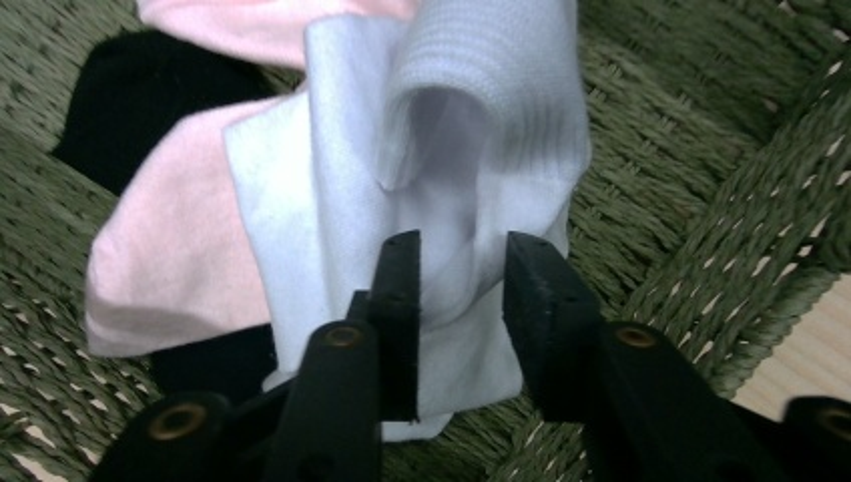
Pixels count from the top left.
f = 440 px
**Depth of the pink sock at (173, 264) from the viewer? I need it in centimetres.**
15.0 centimetres

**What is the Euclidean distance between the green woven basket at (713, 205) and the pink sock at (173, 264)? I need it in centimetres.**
19.4 centimetres

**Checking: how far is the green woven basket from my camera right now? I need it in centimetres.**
15.9 centimetres

